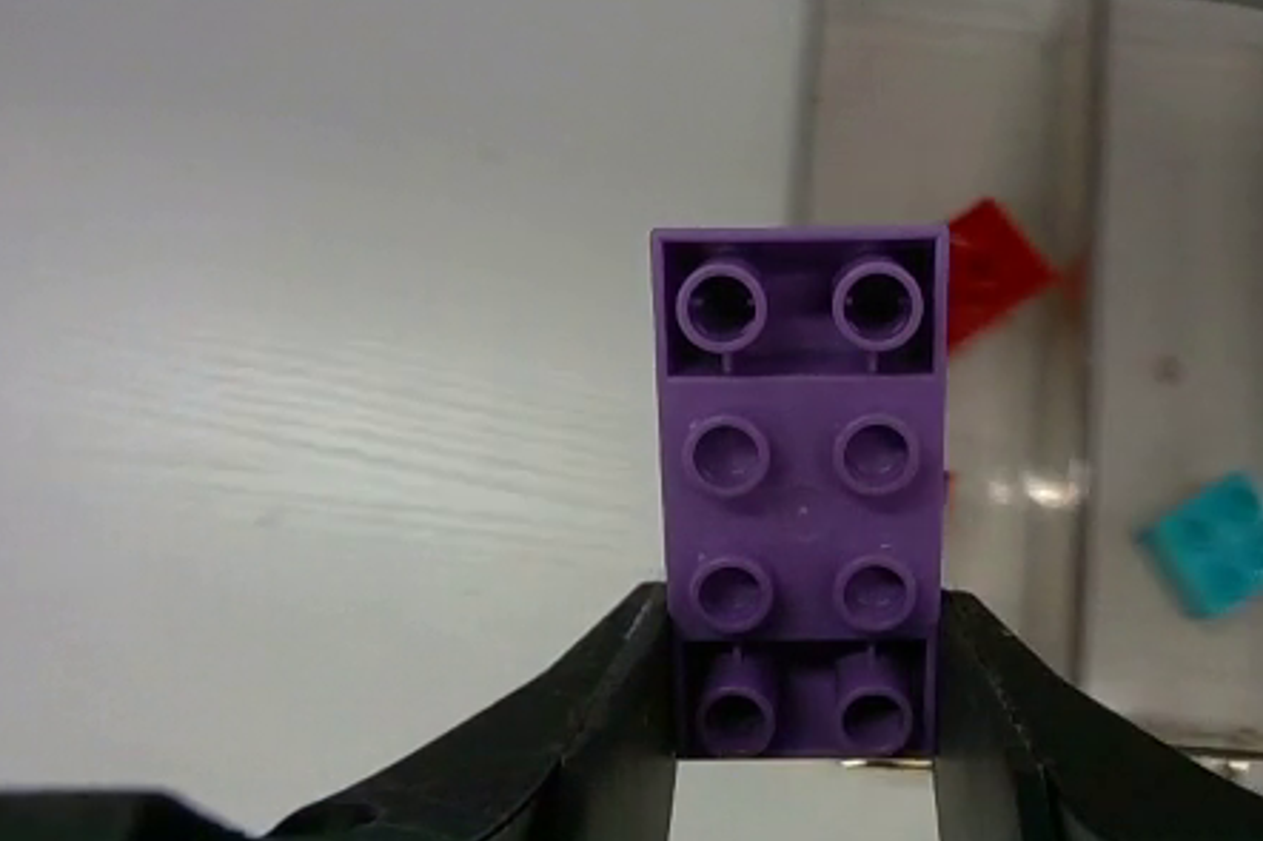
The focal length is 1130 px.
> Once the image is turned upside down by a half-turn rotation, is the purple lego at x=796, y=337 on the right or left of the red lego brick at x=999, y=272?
right
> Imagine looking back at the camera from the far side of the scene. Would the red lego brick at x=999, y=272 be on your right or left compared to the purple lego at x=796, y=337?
left
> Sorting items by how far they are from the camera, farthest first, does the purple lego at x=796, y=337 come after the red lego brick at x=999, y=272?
yes
